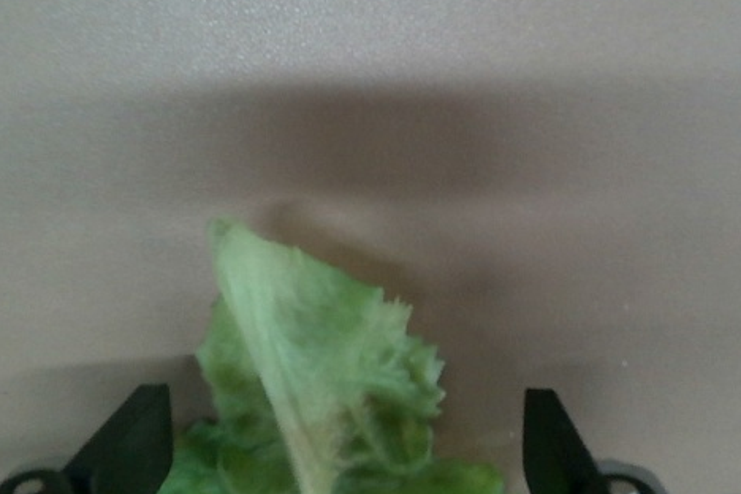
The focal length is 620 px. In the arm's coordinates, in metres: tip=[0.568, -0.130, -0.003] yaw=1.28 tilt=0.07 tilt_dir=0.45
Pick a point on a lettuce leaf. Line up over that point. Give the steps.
Lettuce leaf: at (317, 467)
Where the gripper would land: (352, 404)
Offset right in the image ≈ -0.009 m
Offset up in the image ≈ -0.006 m
Image right, in the arm's axes = (cos(yaw), sin(yaw)) = (cos(1.28), sin(1.28)) = (0.287, 0.958)
Image up, in the arm's axes = (-sin(yaw), cos(yaw)) = (-0.958, 0.287)
Move = offset right * image right + offset up * image up = -0.009 * (0.287, 0.958) + (-0.006) * (-0.958, 0.287) = (0.003, -0.010) m
Goal = tip + move = (0.568, -0.130) + (0.003, -0.010) = (0.571, -0.140) m
Distance to move = sqrt(0.003^2 + (-0.010)^2) = 0.010 m
Lined up to begin with (within 0.02 m)? 0.010 < 0.02, so yes
